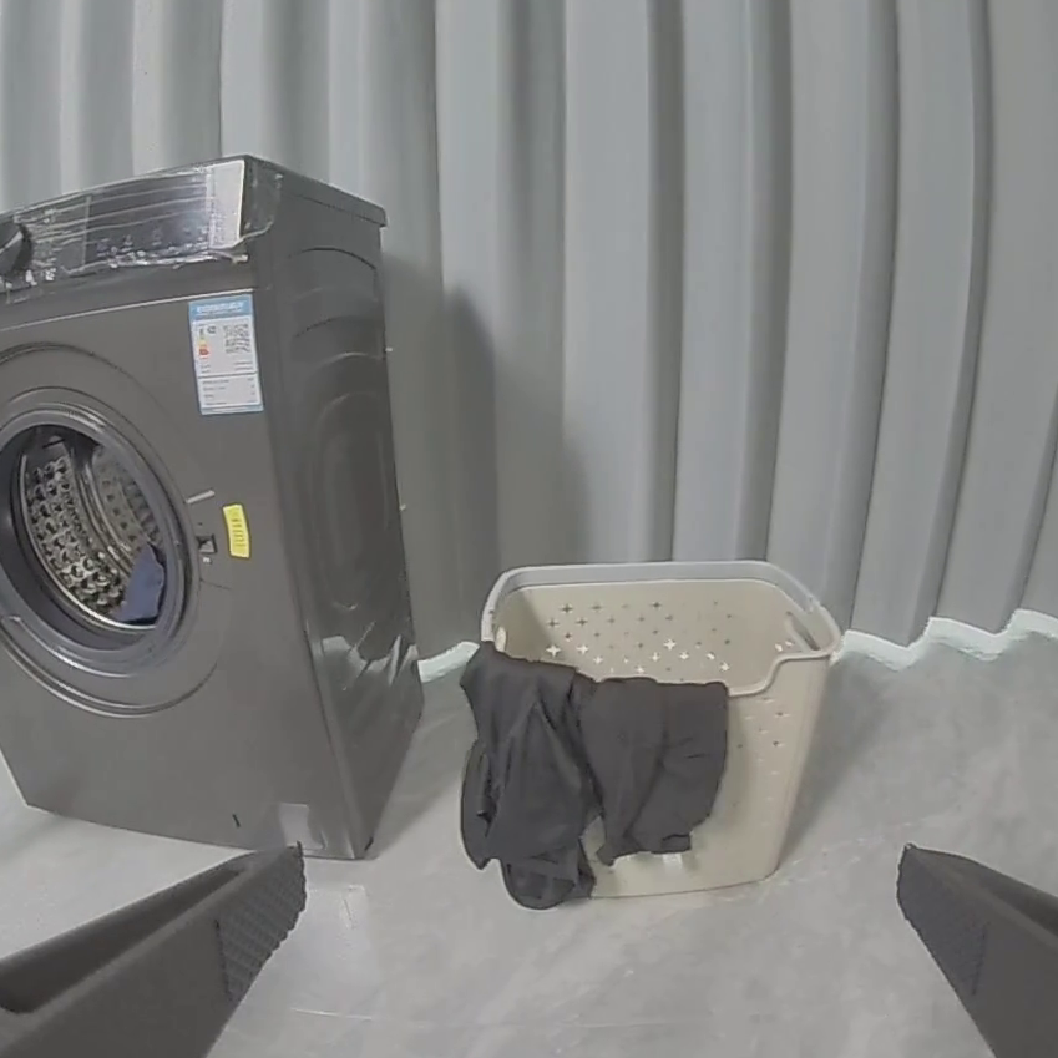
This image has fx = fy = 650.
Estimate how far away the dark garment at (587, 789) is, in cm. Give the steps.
Actual size ≈ 25.1 cm
Edge pixels: (466, 770), (709, 809)
Apparent size = √((709 − 466)² + (809 − 770)²) = 246 px
Depth = focal length × actual size ÷ apparent size = 650 × 25.1 ÷ 246 = 66.3 cm
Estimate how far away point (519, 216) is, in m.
1.010
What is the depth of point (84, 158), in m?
0.917
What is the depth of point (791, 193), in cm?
104.6
